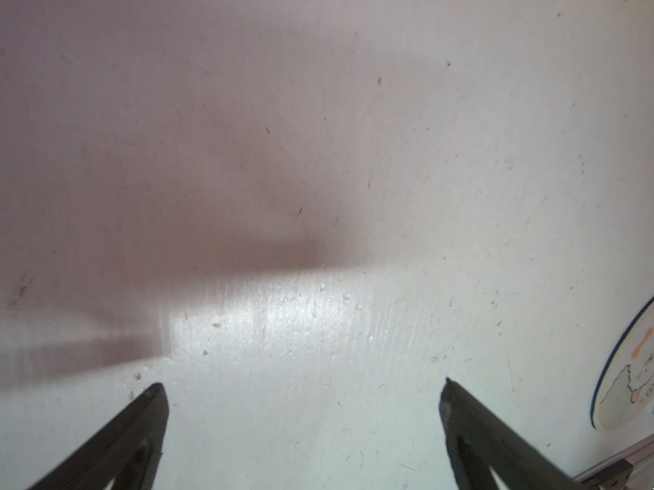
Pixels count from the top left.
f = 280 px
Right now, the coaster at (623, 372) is 39.0 centimetres from the gripper tips.
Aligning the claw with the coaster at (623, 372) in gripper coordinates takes 33.3 centimetres right and 15.1 centimetres down.
